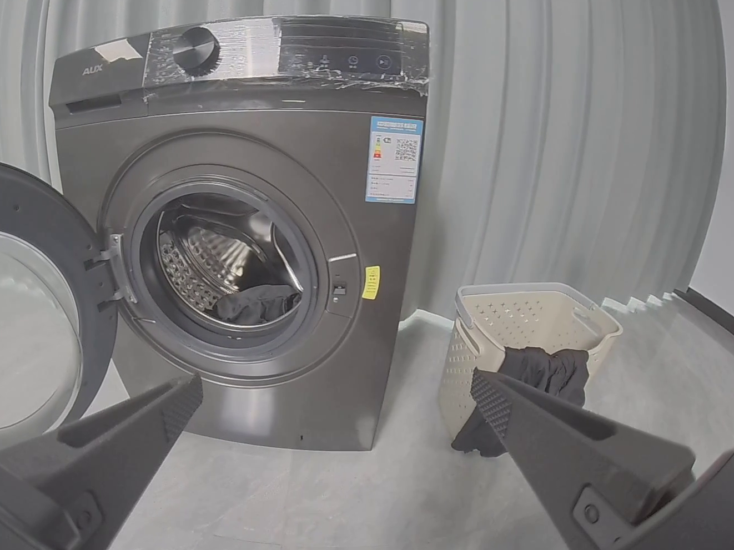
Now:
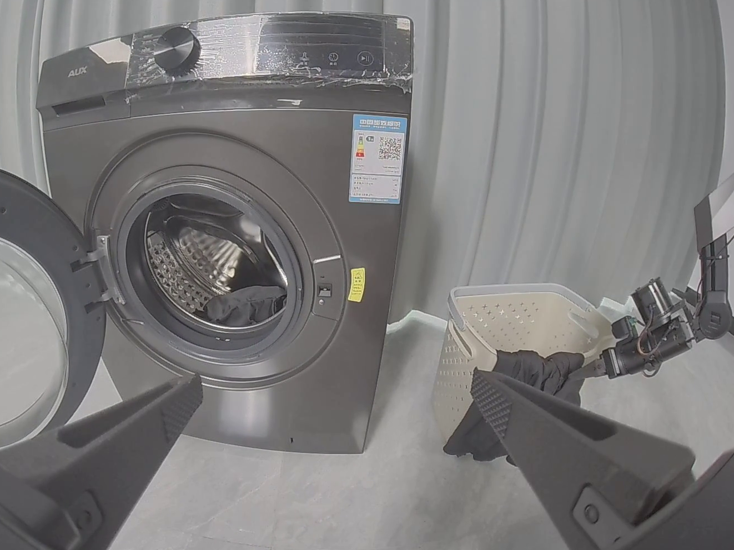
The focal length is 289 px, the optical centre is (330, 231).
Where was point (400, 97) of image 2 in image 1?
[416, 101]
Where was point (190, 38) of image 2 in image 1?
[210, 38]
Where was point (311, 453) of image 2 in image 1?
[320, 451]
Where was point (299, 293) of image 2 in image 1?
[314, 291]
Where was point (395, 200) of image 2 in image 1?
[410, 200]
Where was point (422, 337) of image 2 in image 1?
[427, 337]
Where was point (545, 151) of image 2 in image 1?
[548, 153]
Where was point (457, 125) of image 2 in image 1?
[463, 127]
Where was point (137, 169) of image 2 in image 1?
[154, 168]
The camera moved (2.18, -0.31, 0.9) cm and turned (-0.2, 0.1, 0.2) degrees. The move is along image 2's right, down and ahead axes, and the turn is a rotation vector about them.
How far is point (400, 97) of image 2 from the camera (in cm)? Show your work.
Same point in image 1: (416, 101)
Lens distortion: too large to triangulate
Depth ≈ 33.2 cm
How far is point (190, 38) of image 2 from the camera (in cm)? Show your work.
Same point in image 1: (210, 38)
Lens distortion: too large to triangulate
Depth ≈ 30.2 cm
